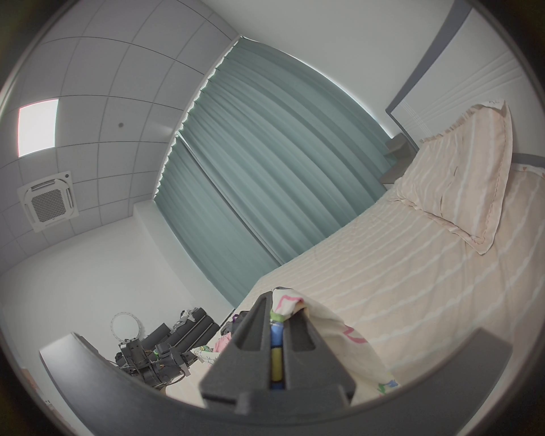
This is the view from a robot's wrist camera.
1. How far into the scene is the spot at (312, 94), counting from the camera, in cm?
113.5 cm
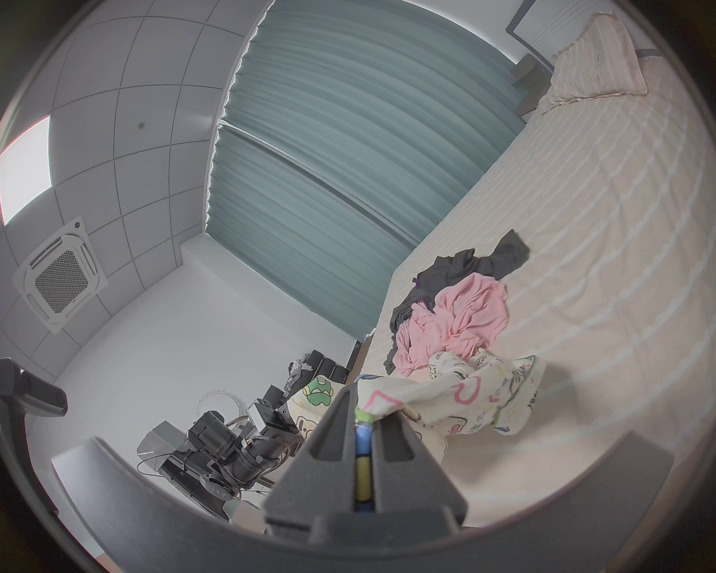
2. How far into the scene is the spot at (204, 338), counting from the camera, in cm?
195.7 cm
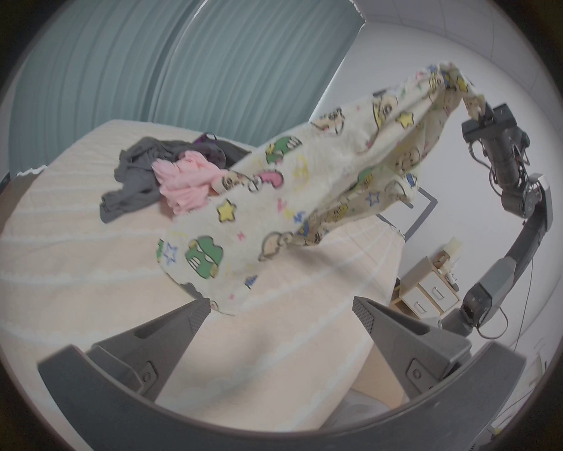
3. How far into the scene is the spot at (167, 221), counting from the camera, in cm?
22.4 cm
